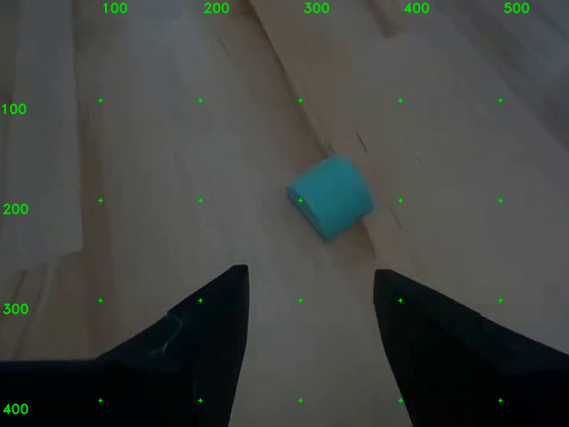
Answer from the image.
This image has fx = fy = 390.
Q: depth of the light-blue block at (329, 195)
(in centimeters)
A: 18.1 cm.
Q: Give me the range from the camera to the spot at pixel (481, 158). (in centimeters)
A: 19.9 cm.
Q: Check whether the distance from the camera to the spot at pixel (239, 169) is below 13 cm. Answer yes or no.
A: No.
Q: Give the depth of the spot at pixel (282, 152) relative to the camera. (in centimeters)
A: 21.8 cm.
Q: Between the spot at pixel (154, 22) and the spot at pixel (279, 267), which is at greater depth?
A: The spot at pixel (154, 22).
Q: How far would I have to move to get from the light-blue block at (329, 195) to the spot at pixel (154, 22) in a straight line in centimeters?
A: 21.8 cm.
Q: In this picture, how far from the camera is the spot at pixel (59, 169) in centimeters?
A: 23.4 cm.
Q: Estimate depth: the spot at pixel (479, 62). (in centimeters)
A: 23.3 cm.
